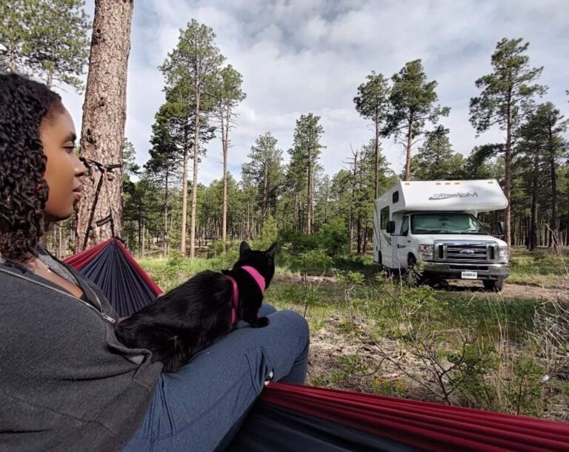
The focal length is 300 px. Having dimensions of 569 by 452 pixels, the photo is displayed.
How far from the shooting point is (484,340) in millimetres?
3453

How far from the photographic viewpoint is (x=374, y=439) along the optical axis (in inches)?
35.1

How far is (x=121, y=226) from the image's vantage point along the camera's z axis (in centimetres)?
353

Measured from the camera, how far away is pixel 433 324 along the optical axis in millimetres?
3283

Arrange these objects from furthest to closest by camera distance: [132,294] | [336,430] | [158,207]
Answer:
1. [158,207]
2. [132,294]
3. [336,430]

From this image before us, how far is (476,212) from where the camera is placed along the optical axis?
893 centimetres

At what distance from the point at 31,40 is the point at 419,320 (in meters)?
16.5

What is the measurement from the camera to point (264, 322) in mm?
1945

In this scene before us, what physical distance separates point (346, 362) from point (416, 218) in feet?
23.4

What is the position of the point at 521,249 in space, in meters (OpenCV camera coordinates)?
(22.64, 2.19, 28.61)

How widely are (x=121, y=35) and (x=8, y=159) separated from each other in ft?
10.7

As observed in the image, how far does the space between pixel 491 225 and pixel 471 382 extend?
40.5m

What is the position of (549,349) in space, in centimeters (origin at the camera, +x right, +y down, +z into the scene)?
(243, 113, 276)

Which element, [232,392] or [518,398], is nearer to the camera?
[232,392]

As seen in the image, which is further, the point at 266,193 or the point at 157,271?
the point at 266,193

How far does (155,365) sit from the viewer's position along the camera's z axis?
101 centimetres

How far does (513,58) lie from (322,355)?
19722 mm

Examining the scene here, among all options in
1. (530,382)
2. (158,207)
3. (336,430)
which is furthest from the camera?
(158,207)

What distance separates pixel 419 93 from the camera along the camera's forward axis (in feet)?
62.3

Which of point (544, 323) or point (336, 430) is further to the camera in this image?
point (544, 323)

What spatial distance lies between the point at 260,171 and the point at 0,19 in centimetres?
2589

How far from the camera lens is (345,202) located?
2652 cm

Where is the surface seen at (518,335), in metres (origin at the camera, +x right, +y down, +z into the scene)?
(3.09, 1.45, 3.97)
